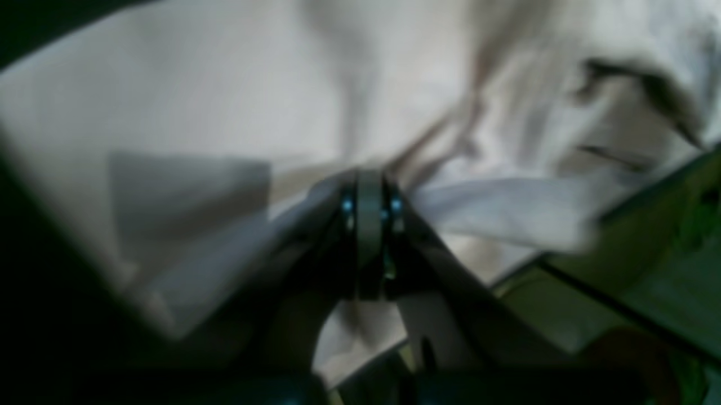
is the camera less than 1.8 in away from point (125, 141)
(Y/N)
N
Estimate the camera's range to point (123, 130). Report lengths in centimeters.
10.4
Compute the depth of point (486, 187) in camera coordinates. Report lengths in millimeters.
150
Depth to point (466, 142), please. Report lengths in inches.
5.5
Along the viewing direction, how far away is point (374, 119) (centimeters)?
12.5
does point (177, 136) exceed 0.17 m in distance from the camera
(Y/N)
N
